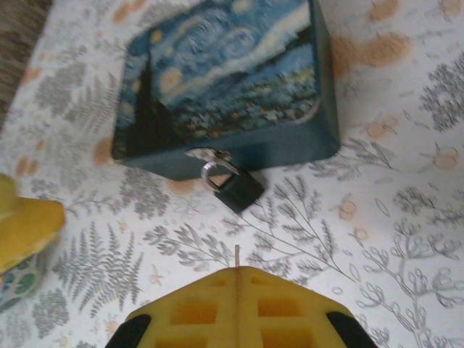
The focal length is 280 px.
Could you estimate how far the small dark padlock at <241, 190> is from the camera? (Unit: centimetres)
22.6cm

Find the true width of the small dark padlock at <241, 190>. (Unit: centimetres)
3.0cm

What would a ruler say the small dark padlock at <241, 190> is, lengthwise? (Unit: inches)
2.0in

